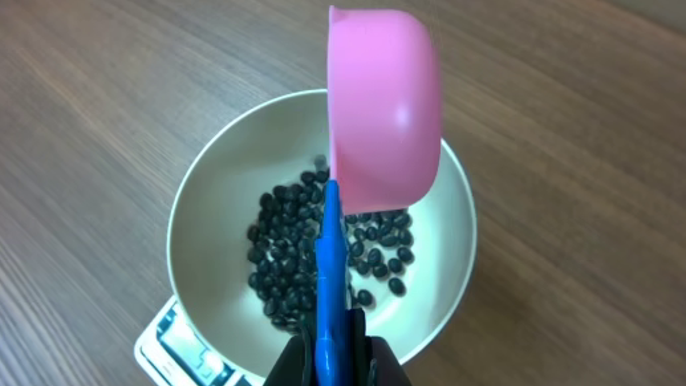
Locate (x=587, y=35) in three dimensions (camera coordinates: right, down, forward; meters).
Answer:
(0.209, -0.135, 0.369)

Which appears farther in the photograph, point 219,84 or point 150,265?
point 219,84

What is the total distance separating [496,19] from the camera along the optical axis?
0.388 m

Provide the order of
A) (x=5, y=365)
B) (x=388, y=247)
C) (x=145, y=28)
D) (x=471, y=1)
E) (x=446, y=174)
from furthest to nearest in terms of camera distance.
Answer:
1. (x=145, y=28)
2. (x=471, y=1)
3. (x=5, y=365)
4. (x=388, y=247)
5. (x=446, y=174)

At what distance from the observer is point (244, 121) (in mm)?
263

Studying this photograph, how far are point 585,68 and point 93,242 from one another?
0.439 m

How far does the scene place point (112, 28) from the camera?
450 mm

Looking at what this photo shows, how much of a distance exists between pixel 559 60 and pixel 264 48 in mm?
263

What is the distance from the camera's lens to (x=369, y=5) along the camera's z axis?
0.413 metres

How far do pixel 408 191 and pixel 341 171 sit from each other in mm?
22

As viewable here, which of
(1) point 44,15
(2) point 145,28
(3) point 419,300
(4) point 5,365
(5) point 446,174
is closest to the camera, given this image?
(5) point 446,174

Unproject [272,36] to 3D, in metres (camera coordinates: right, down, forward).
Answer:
(-0.068, -0.151, 0.416)

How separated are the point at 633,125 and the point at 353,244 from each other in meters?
0.240

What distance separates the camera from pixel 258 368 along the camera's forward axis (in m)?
0.217

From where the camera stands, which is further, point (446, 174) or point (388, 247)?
point (388, 247)

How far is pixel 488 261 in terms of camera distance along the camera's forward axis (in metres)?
0.311

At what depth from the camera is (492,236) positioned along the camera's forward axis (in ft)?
1.041

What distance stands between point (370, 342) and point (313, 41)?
36.5 cm

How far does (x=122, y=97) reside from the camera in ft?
1.359

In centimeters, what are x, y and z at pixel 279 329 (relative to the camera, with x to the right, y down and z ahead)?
(-4.0, 8.6, 27.0)

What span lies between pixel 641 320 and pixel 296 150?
0.846ft

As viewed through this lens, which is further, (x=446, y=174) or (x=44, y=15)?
(x=44, y=15)

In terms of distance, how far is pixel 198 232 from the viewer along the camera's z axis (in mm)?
260
